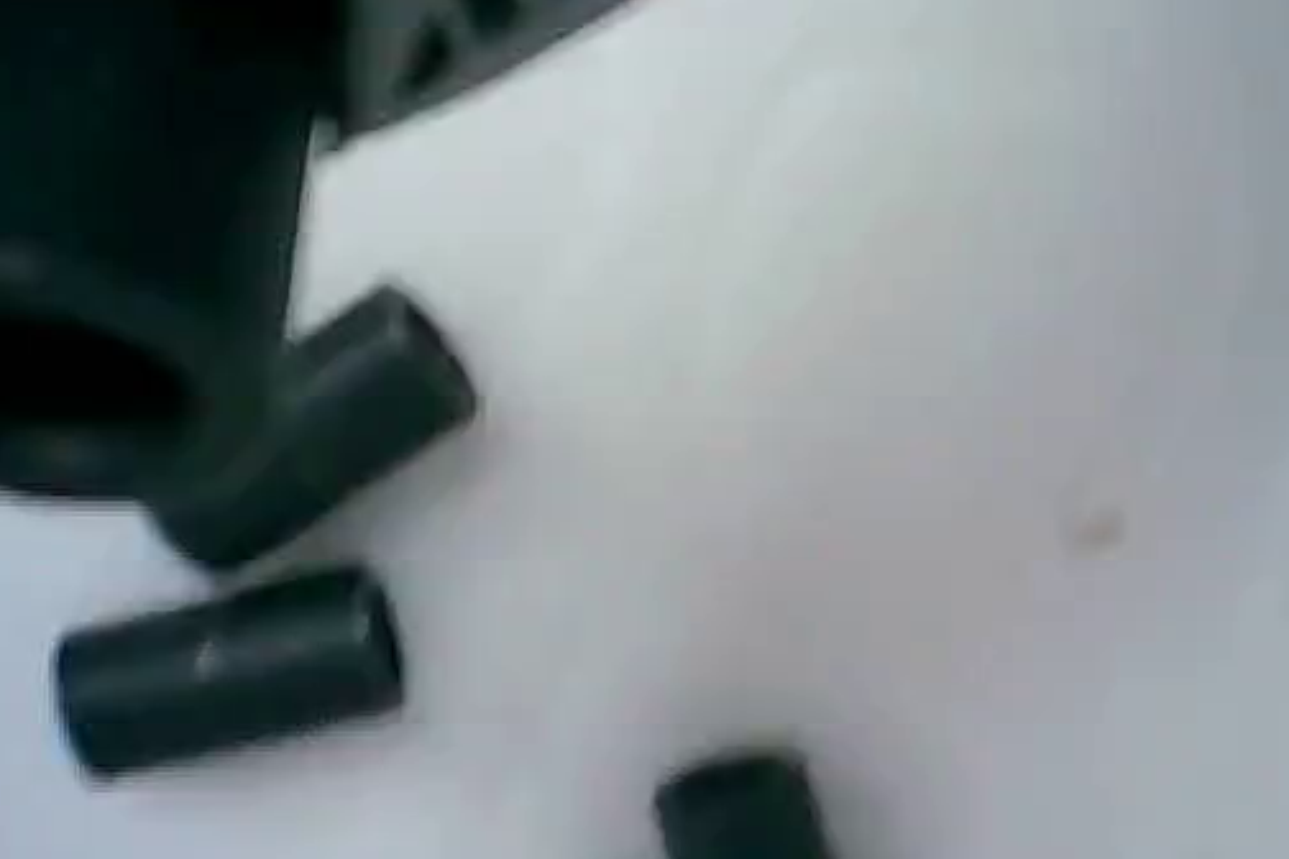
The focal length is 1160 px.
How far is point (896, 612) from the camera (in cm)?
30.2
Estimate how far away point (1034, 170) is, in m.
0.337
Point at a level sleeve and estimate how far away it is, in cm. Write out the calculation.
Position in the image: (228, 673)
Endpoints: (210, 601), (247, 745)
Span in the image = sqrt((247 - 210)^2 + (745 - 601)^2) = 149 px
Physical span: about 3.3 cm
Depth = focal length * physical span / span in the image = 1160 * 3.3 / 149 = 25.7 cm
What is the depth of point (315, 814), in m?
0.266
